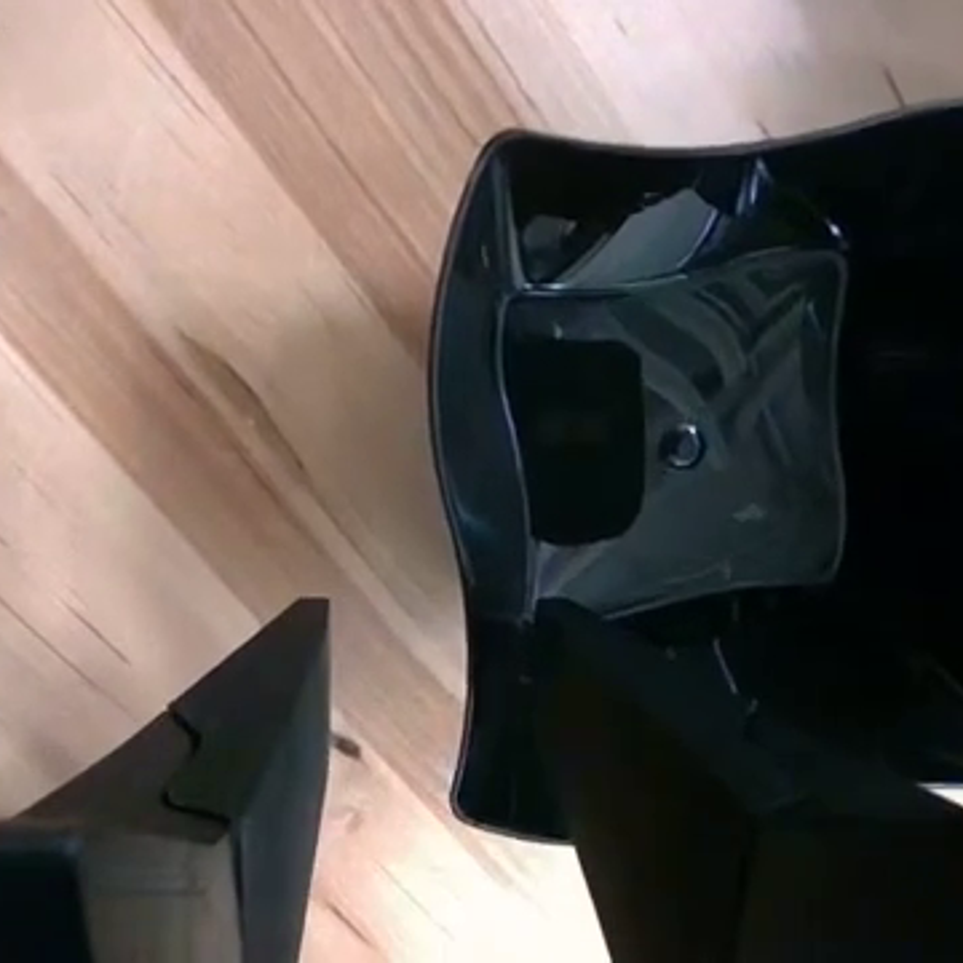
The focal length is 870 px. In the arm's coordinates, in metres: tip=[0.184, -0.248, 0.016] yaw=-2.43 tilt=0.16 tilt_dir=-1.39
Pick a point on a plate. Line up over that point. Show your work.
Plate: at (798, 440)
Spot straight below the gripper: (412, 561)
Offset right in the image ~ 0.055 m
Offset up in the image ~ 0.020 m
Image right, in the arm's axes = (cos(yaw), sin(yaw)) = (cos(-2.43), sin(-2.43)) = (-0.757, -0.653)
Image up, in the arm's axes = (-sin(yaw), cos(yaw)) = (0.653, -0.757)
Move = offset right * image right + offset up * image up = 0.055 * (-0.757, -0.653) + 0.020 * (0.653, -0.757) = (-0.029, -0.051) m
New position = tip + move = (0.184, -0.248) + (-0.029, -0.051) = (0.155, -0.299) m
Length of the move = sqrt((-0.029)**2 + (-0.051)**2) = 0.059 m
Lined up before the move (within 0.02 m)? 0.059 >= 0.02, so no
